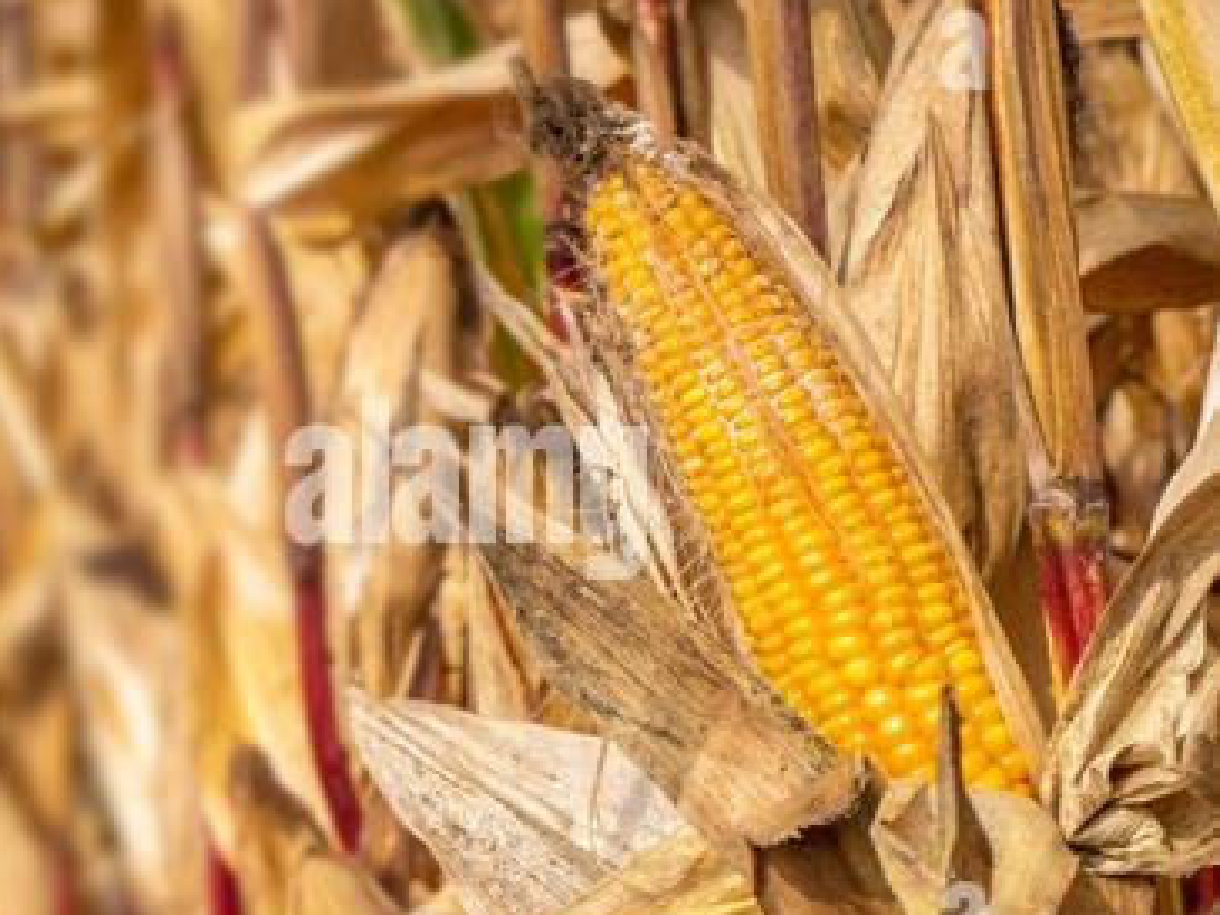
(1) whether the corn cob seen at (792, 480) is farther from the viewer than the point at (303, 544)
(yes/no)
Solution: no
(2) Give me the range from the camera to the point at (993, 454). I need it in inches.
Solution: 32.2 in
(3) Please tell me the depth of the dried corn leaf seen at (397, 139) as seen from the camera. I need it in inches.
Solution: 43.6 in
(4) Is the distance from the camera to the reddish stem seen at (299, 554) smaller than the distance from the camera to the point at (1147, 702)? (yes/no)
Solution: no
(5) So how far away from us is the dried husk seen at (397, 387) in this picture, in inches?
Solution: 41.9 in
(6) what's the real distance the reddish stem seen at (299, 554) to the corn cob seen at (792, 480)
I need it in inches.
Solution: 13.0 in
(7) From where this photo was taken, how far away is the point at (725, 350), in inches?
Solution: 31.7 in
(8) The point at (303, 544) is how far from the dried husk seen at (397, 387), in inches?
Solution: 2.5 in
